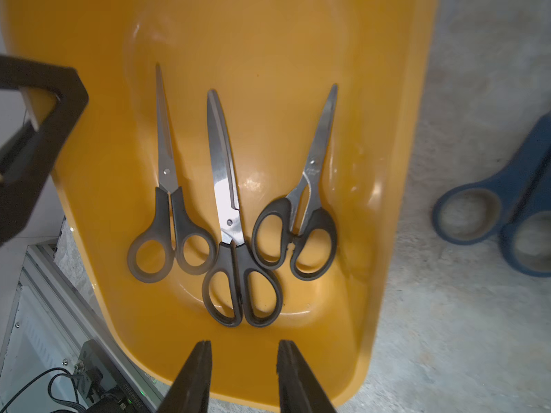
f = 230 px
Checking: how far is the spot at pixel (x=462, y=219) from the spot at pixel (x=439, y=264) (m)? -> Around 0.030 meters, point to point.
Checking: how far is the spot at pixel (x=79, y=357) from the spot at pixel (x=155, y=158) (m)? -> Around 0.313 meters, point to point.
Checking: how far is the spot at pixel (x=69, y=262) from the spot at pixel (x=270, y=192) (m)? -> Around 0.355 meters, point to point.
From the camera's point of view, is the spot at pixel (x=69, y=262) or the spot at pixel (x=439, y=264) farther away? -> The spot at pixel (x=69, y=262) is further.
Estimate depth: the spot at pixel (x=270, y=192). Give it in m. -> Approximately 0.166 meters.
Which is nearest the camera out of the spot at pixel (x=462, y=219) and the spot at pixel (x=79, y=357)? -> The spot at pixel (x=462, y=219) is nearer the lens.
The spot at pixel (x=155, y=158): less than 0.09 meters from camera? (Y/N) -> N
